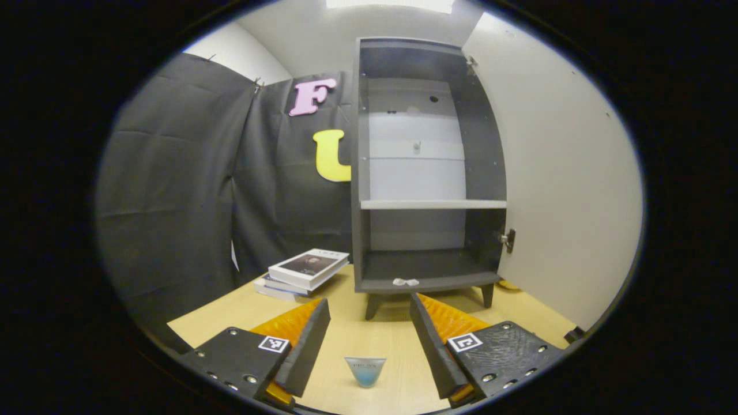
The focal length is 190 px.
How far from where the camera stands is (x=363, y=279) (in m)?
0.418

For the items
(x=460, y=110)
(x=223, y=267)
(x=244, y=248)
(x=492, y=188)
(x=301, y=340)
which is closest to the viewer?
(x=301, y=340)

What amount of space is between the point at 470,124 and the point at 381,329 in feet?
2.546

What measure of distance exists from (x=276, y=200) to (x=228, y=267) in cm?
54.2

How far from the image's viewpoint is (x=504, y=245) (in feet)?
1.133

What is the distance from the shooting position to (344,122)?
3.018ft

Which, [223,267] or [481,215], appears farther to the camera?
[223,267]

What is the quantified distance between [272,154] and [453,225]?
1.015 m

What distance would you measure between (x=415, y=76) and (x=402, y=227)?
0.748 metres

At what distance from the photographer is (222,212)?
0.792 m

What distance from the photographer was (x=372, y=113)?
0.639m

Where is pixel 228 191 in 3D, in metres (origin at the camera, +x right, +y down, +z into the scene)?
(-0.804, -0.121, 0.840)

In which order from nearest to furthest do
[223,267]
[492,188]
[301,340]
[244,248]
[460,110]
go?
[301,340] → [492,188] → [460,110] → [223,267] → [244,248]

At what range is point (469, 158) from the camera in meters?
0.572

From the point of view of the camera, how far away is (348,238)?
36.48 inches

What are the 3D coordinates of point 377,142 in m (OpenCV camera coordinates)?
(0.040, -0.283, 0.644)

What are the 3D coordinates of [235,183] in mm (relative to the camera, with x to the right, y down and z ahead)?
(-797, -183, 900)

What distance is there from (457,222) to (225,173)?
47.27 inches

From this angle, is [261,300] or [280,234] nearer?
[261,300]

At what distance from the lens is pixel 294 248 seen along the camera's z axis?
957mm

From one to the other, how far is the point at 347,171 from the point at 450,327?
2.906ft

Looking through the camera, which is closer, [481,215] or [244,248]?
[481,215]

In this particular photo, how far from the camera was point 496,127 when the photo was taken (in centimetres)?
35.5
